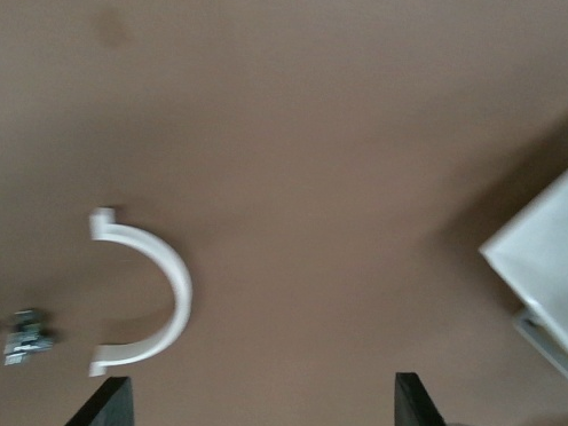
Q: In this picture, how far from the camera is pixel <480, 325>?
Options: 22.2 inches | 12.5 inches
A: 22.2 inches
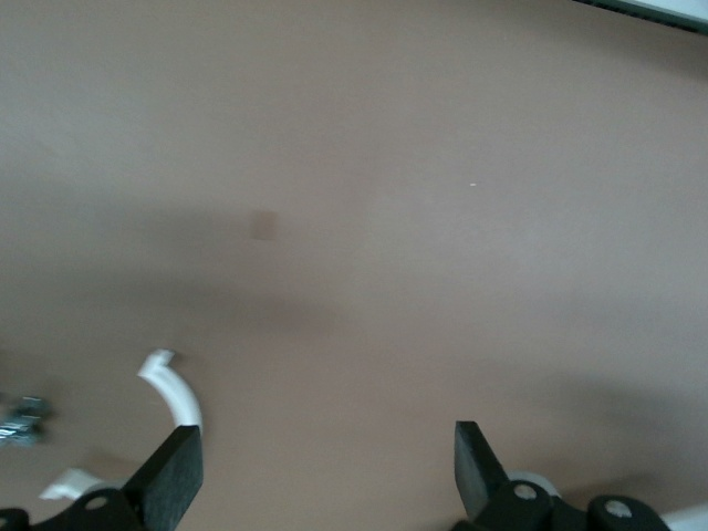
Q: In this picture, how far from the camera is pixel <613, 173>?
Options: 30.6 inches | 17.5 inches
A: 17.5 inches
